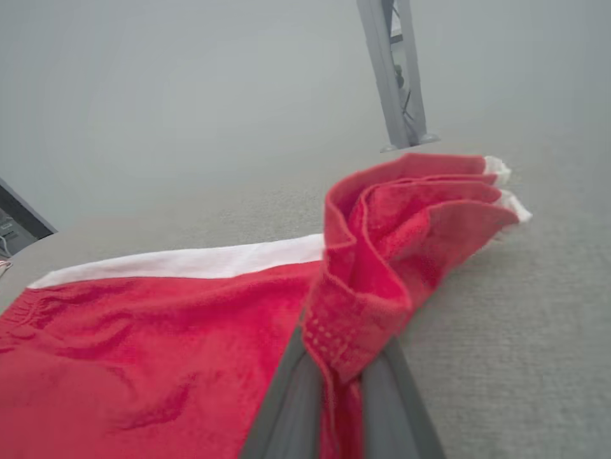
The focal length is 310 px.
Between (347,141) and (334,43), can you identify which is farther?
(347,141)

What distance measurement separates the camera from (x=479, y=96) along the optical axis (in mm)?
519

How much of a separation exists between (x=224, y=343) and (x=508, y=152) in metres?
0.24

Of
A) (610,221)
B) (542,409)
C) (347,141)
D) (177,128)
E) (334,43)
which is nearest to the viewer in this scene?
(542,409)

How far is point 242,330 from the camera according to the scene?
157 mm

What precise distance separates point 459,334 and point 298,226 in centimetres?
14.8

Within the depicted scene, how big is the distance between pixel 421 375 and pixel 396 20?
21.23 inches

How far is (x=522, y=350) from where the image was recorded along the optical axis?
117mm

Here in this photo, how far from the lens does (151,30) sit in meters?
0.58

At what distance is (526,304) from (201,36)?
62.9 cm

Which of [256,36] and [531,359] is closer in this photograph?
[531,359]

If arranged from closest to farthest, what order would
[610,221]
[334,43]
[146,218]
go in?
1. [610,221]
2. [146,218]
3. [334,43]

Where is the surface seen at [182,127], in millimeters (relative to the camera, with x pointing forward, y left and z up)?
(682, 246, 205)

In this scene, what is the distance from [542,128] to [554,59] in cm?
32.9

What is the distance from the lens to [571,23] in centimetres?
42.6

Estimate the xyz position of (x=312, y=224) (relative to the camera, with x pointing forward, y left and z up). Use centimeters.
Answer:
(24.7, -0.6, 0.4)

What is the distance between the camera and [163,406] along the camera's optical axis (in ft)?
0.45

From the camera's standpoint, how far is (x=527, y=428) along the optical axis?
97 millimetres

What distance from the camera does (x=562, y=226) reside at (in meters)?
0.16

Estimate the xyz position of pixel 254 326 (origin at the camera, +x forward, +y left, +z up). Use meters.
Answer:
(0.157, 0.025, -0.048)

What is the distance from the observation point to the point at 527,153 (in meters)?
0.23

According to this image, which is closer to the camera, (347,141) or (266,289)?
(266,289)

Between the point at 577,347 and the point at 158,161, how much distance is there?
792 millimetres
